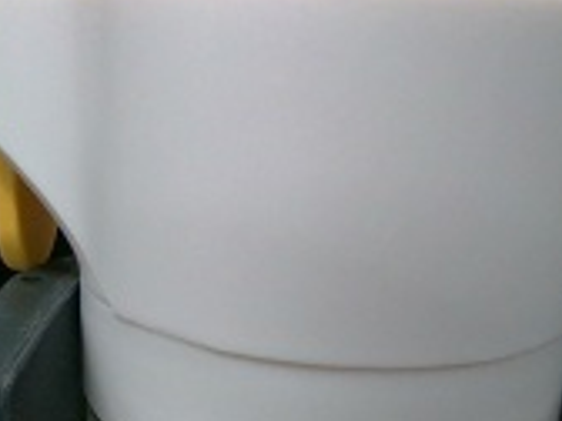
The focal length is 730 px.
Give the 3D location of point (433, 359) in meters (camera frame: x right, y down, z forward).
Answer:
(0.013, 0.013, 0.064)

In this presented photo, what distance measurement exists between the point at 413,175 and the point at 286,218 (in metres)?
0.011

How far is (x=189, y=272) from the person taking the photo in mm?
63

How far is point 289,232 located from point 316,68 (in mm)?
13

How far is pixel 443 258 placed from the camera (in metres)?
0.061

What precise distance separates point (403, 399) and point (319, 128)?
25 millimetres

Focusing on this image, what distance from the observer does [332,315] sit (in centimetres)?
6.1

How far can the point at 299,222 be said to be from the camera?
59 mm

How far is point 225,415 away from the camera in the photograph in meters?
0.065

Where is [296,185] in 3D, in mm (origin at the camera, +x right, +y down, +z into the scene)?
(1, -2, 59)

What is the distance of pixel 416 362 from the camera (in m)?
0.064

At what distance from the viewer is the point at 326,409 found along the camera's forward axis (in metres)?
0.064

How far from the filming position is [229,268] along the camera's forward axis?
6.2 centimetres

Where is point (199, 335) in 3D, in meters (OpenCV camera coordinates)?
(-0.007, 0.011, 0.064)

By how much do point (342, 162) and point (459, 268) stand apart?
14mm

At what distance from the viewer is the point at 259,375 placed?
0.209 feet
